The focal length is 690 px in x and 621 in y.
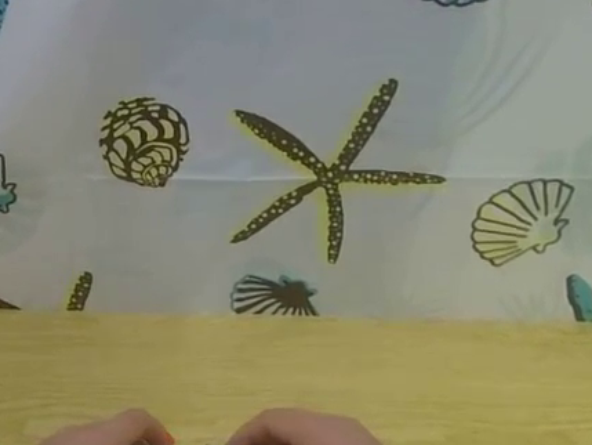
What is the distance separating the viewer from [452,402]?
2.260 feet

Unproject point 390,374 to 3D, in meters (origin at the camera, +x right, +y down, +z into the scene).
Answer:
(0.086, 0.162, 0.711)

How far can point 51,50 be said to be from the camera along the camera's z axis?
1.810ft

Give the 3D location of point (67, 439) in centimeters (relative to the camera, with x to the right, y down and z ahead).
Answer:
(-14.7, 15.6, 43.3)

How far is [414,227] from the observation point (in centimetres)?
71.3

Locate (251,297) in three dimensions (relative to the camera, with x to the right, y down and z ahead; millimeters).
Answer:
(-49, 88, 745)

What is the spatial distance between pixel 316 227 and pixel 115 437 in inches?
12.98

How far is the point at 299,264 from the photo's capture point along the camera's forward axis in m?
0.73

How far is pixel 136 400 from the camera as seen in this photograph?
646 millimetres

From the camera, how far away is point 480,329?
0.78 metres

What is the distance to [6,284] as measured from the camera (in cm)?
69.8

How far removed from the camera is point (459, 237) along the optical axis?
28.68 inches

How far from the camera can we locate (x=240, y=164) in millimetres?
640
